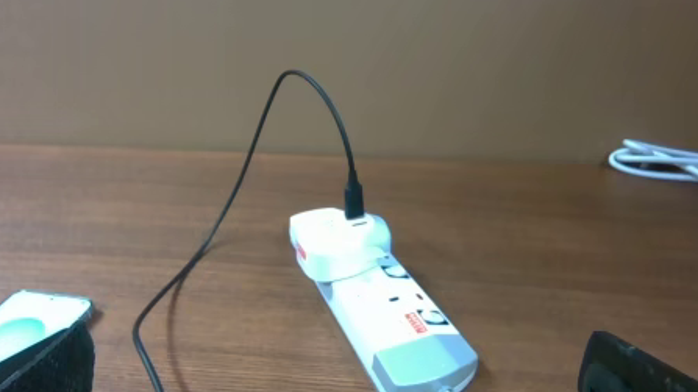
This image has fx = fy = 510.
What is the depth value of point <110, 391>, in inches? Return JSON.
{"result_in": 12.4}

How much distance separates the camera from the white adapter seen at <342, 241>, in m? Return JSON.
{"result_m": 0.371}

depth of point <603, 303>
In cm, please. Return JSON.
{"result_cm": 40.9}

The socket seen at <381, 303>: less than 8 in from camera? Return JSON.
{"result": false}

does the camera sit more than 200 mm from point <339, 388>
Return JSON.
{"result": true}

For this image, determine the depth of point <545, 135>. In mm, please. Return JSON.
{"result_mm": 641}

